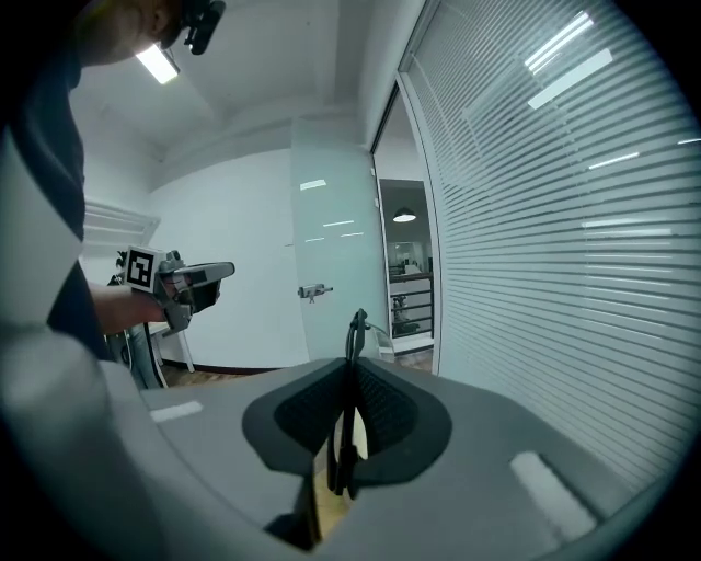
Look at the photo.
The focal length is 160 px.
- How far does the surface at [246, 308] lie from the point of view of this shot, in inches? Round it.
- 63in
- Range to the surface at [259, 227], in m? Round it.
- 1.54m
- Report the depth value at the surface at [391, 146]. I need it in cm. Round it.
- 177cm
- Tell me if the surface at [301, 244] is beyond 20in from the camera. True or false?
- True
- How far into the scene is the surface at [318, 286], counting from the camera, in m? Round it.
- 1.13m
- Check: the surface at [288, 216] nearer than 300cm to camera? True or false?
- True
